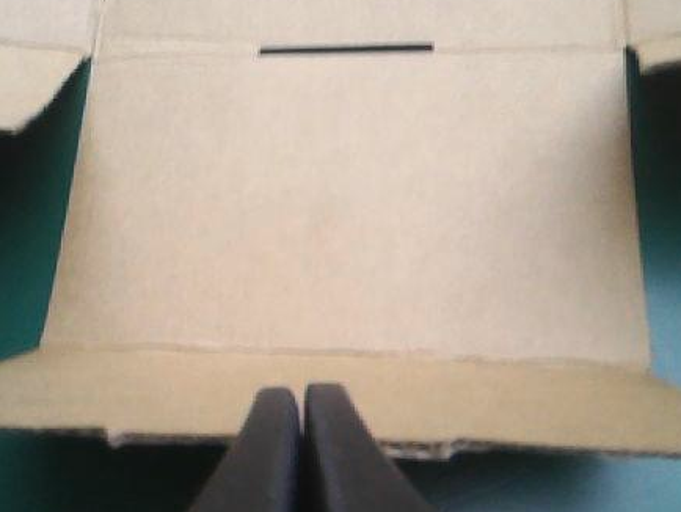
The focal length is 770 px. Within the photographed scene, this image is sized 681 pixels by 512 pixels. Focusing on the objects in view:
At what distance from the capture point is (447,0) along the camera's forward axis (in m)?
0.26

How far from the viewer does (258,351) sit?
0.744 ft

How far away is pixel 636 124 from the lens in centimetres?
24.1

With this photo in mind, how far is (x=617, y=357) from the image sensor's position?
22.0 centimetres

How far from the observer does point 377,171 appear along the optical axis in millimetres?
242

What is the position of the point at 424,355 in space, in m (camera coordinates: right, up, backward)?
(0.024, -0.028, -0.224)

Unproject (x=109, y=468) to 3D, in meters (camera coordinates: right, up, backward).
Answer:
(-0.066, -0.061, -0.221)

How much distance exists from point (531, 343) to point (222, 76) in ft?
0.42

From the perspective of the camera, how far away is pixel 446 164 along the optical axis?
0.24 meters

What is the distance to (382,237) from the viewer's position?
0.23 metres

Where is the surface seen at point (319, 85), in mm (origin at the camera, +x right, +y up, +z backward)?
(-7, 56, -252)

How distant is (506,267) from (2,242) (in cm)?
15.9

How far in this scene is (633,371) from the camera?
21.7 centimetres

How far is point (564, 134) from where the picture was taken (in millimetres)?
241

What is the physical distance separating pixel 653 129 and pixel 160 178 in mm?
152

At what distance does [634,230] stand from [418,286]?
6.4 centimetres

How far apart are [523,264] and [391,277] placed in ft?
0.12

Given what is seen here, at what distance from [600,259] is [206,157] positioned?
0.12 metres
